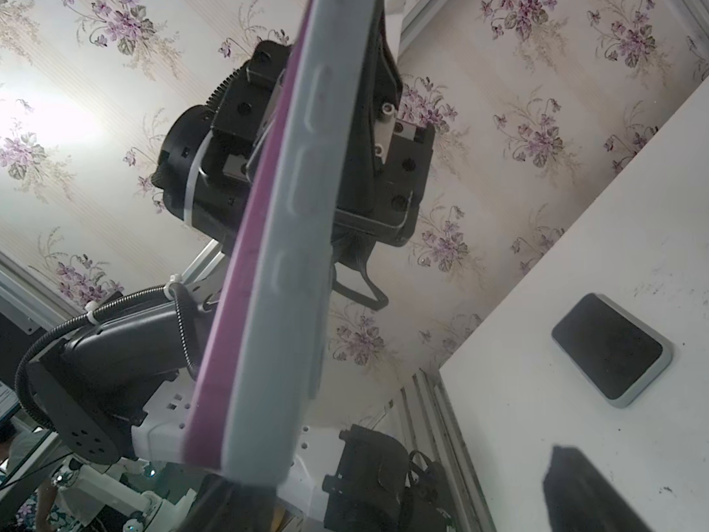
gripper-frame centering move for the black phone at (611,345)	right: 22 cm, down: 23 cm
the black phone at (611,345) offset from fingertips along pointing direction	29 cm
